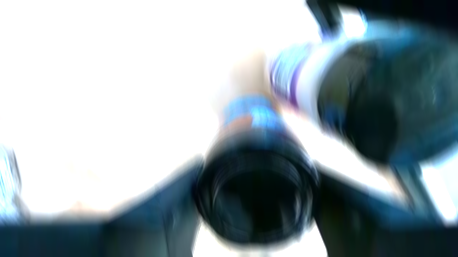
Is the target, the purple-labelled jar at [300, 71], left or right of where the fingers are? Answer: Right
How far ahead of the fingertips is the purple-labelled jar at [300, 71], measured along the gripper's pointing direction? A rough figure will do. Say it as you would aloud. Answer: Seven millimetres
